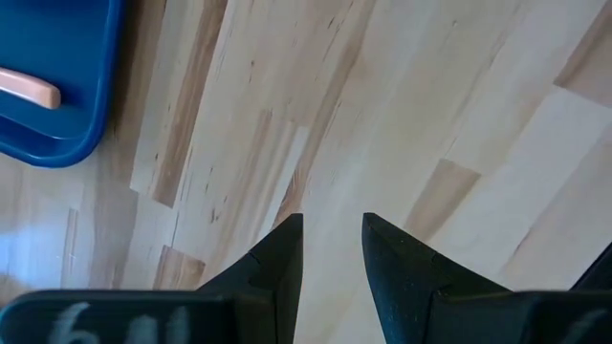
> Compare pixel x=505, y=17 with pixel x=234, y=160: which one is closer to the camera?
Pixel x=505, y=17
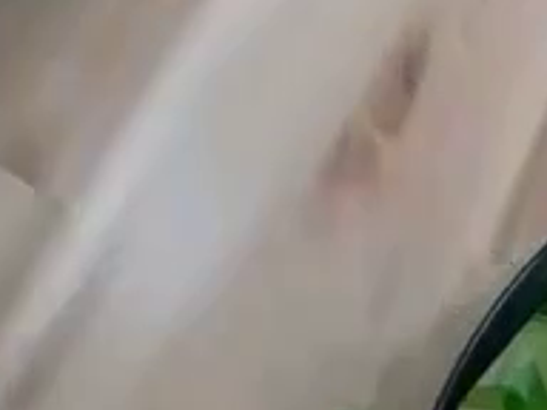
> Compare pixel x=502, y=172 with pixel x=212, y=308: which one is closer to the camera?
Pixel x=212, y=308
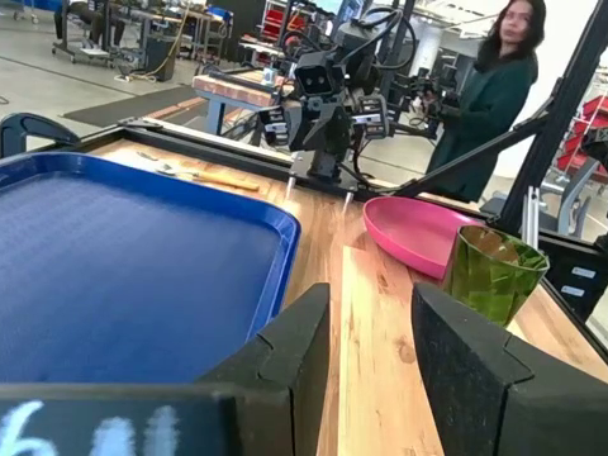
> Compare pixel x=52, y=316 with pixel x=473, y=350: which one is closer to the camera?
Pixel x=473, y=350
